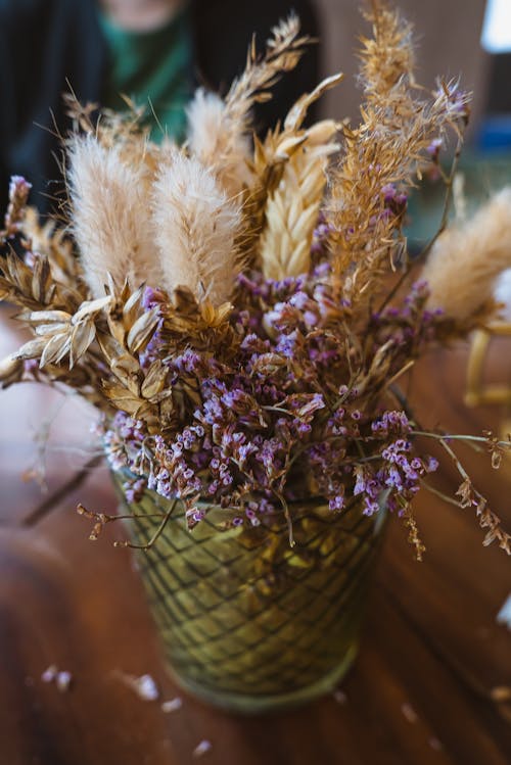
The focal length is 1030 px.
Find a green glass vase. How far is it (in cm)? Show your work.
Position in the image: (256, 598)
Edges: (143, 581), (362, 612)
Apparent size = √((362 - 143)² + (612 - 581)²) = 221 px
Actual size ≈ 7.8 cm
Distance = focal length × actual size / apparent size = 1030 × 7.8 / 221 = 36.4 cm
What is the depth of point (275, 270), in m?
0.342
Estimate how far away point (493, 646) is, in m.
0.429
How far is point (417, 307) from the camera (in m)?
0.360
